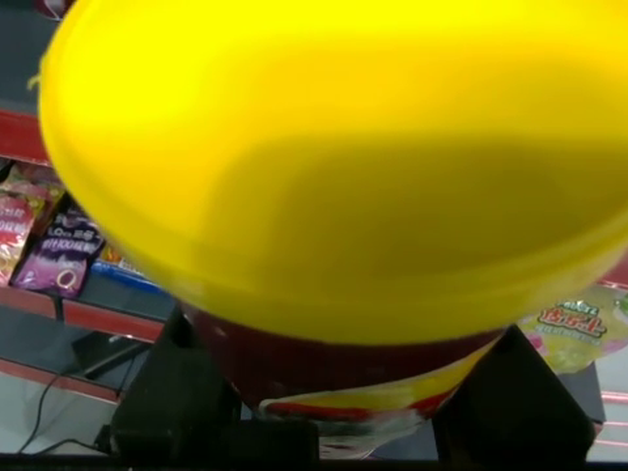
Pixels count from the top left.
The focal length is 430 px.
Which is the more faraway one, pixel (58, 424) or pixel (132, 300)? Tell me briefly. Pixel (58, 424).
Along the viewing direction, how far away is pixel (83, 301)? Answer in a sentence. I'd estimate 683 mm.
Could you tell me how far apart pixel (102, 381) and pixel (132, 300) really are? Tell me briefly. 436 mm or so.
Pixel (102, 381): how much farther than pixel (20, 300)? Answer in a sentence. My estimate is 291 mm.
